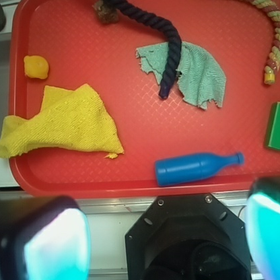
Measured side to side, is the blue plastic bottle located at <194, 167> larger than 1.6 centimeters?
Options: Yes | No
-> Yes
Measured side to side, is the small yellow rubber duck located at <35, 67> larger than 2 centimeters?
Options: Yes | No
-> Yes
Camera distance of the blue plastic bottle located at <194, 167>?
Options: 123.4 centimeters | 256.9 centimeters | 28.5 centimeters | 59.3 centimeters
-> 28.5 centimeters
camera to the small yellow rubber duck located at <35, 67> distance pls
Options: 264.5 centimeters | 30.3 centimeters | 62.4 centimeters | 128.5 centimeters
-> 30.3 centimeters
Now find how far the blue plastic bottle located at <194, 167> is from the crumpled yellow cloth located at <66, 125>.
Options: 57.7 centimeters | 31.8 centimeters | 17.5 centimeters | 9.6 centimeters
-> 17.5 centimeters
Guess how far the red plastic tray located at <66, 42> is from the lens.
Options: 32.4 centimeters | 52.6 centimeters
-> 32.4 centimeters
